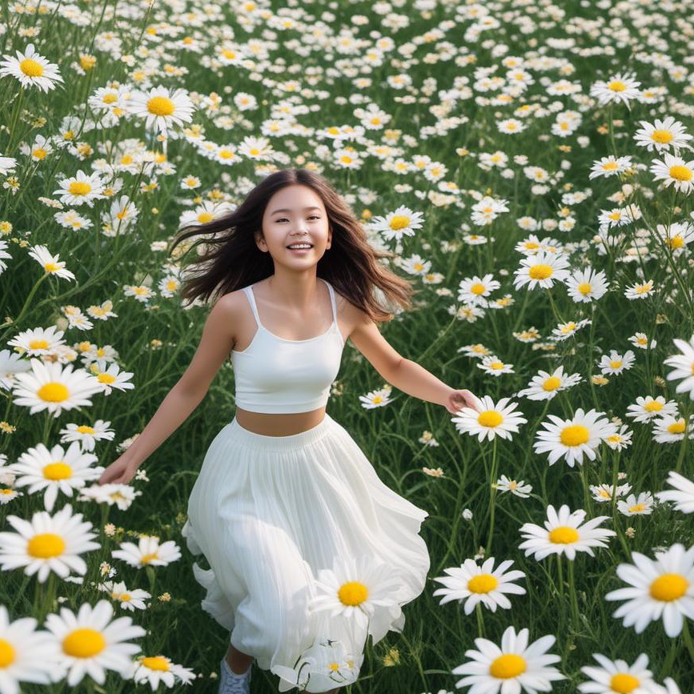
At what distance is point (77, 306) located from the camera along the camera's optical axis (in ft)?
11.7

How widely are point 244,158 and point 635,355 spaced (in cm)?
236

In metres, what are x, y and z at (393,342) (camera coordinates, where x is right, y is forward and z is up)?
(0.18, 3.91, 0.02)

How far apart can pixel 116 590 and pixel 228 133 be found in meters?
3.43

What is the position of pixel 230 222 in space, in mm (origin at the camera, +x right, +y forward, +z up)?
(-324, 2757, 346)

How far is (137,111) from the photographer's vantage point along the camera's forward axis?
3374 millimetres

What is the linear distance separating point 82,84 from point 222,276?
2.10 metres

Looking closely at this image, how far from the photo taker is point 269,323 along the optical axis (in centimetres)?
259

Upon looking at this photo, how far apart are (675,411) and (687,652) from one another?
0.71 meters

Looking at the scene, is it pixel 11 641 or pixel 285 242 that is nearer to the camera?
pixel 11 641

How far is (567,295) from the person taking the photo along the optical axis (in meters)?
3.80

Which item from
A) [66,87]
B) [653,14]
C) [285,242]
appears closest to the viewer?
[285,242]

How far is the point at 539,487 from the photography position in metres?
3.17

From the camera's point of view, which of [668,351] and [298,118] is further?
[298,118]

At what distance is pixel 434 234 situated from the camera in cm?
468

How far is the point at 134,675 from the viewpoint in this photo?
191 cm

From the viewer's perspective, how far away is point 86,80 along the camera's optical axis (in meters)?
4.38

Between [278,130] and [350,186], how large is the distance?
19.8 inches

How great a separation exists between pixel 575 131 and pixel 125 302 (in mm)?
3242

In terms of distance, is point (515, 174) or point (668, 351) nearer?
point (668, 351)

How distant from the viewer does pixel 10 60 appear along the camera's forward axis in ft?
10.5

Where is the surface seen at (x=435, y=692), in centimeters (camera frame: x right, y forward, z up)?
(23, 254, -88)

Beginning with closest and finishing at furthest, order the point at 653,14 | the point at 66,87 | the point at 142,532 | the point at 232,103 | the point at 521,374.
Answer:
the point at 142,532 → the point at 521,374 → the point at 66,87 → the point at 232,103 → the point at 653,14
